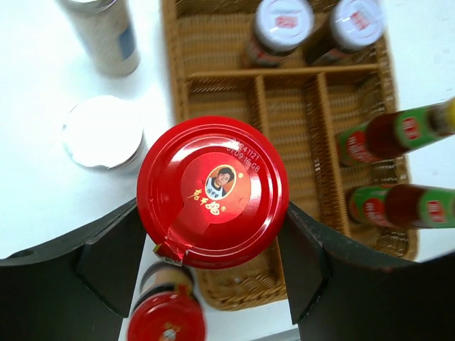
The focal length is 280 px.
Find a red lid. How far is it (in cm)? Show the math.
Position in the image: (214, 187)
Opposite edges: (212, 116), (212, 268)
Size in the image = 268 − 116 = 152 px
True size ≈ 6.8 cm
Distance = focal length × true size / size in the image = 280 × 6.8 / 152 = 12.5 cm
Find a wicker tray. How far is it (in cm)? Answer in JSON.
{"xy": [299, 104], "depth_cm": 40.1}
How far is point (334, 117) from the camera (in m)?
0.414
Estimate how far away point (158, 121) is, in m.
0.368
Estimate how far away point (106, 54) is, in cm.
30.2
